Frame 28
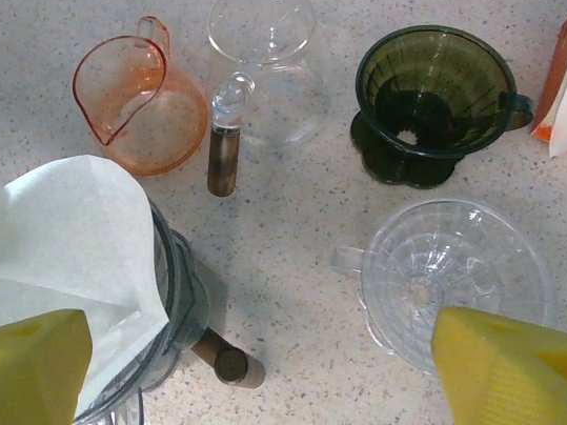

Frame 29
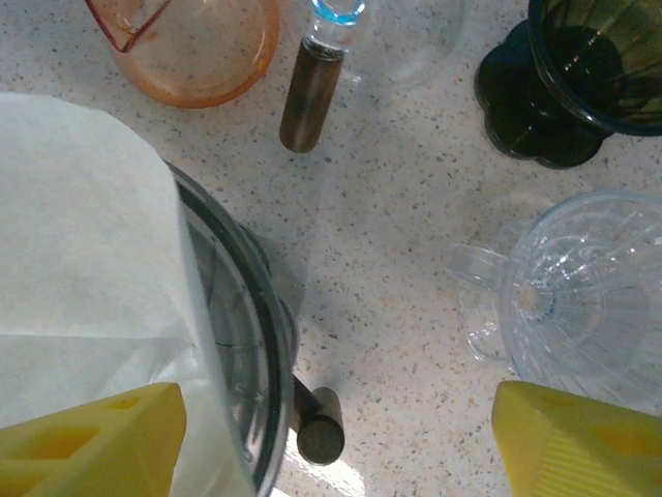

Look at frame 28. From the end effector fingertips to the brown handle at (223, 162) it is 210 millimetres.
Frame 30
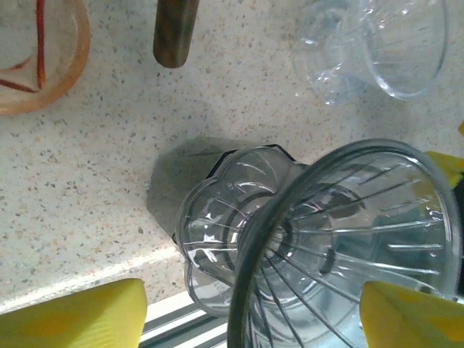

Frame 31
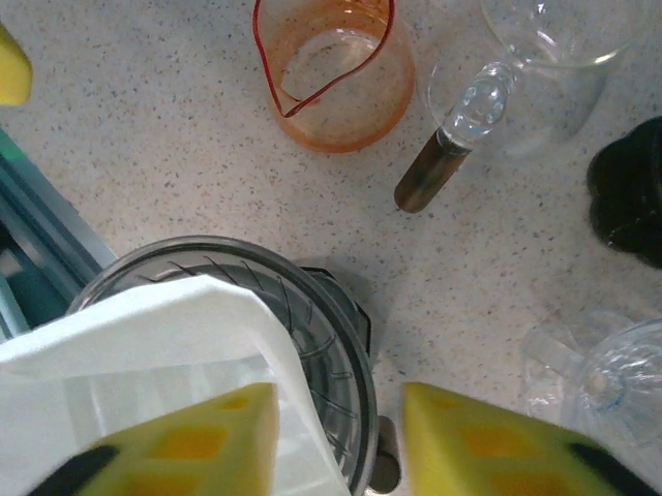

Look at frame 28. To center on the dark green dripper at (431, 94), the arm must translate right.
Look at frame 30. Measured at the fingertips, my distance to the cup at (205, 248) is 59 millimetres.
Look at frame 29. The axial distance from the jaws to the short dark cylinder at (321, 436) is 40 millimetres.
